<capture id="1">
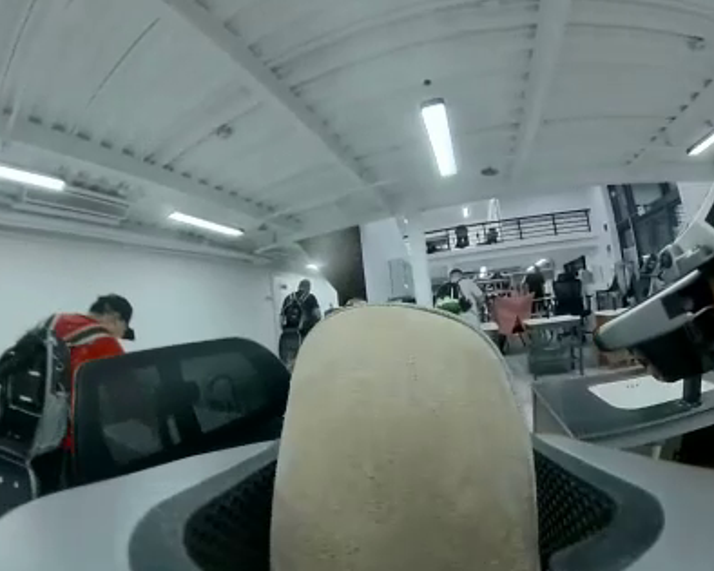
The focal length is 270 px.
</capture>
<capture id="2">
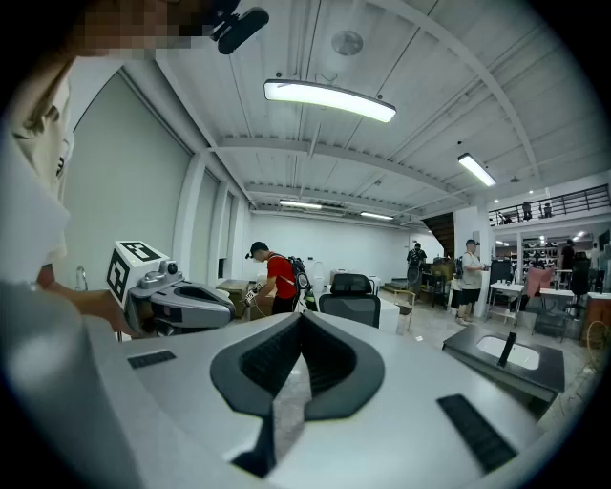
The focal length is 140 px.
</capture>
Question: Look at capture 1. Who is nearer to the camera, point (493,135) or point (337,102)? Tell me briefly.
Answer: Point (337,102), I think.

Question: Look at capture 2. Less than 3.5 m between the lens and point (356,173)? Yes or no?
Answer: Yes

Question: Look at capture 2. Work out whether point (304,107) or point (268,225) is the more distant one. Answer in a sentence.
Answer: I'd go with point (268,225).

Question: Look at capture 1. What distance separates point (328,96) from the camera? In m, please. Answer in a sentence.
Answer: It's about 2.07 m away.

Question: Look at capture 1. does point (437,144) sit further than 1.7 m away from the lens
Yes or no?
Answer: Yes

